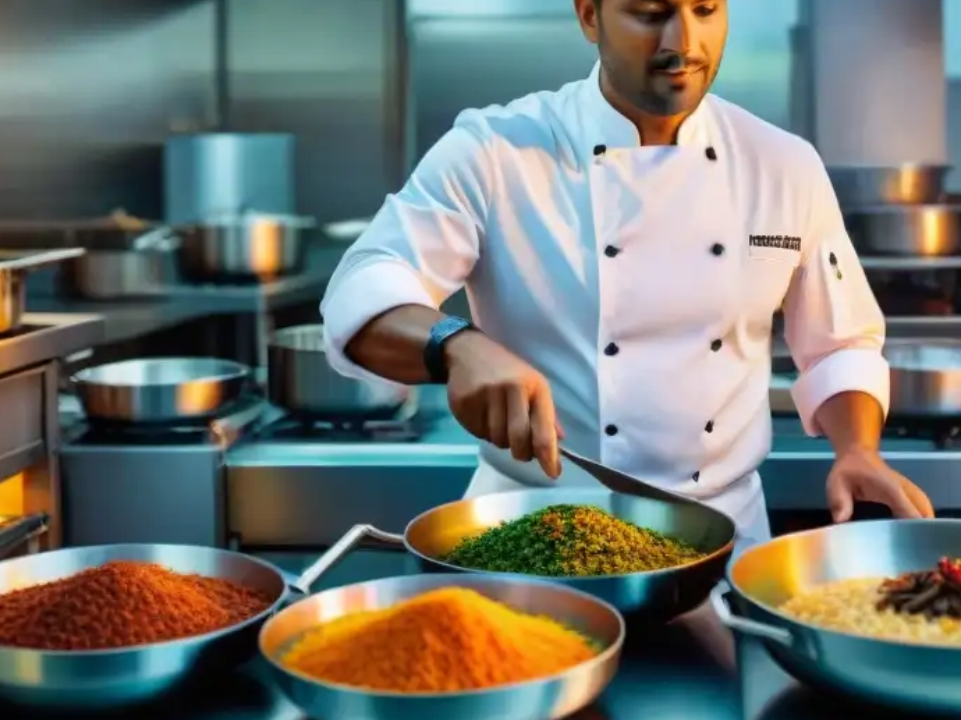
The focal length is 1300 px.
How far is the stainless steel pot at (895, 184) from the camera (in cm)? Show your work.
Endpoints: (828, 174), (950, 170)
Real size: about 34.5 cm
Size in pixels = sqrt((950 - 828)^2 + (174 - 170)^2) = 122 px
Depth = focal length * real size / size in pixels = 1300 * 34.5 / 122 = 367.6 cm
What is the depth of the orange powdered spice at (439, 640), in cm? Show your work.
Endpoints: (280, 662), (579, 632)
Real size: about 24.7 cm
Size in pixels = sqrt((579 - 280)^2 + (662 - 632)^2) = 301 px
Depth = focal length * real size / size in pixels = 1300 * 24.7 / 301 = 106.7 cm
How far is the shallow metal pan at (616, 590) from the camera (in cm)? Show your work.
Endpoints: (419, 515), (724, 576)
Real size: about 34.2 cm
Size in pixels = sqrt((724 - 419)^2 + (576 - 515)^2) = 311 px
Depth = focal length * real size / size in pixels = 1300 * 34.2 / 311 = 143.0 cm
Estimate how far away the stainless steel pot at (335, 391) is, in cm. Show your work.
Endpoints: (268, 388), (411, 388)
Real size: about 31.7 cm
Size in pixels = 411 - 268 = 143 px
Depth = focal length * real size / size in pixels = 1300 * 31.7 / 143 = 288.2 cm
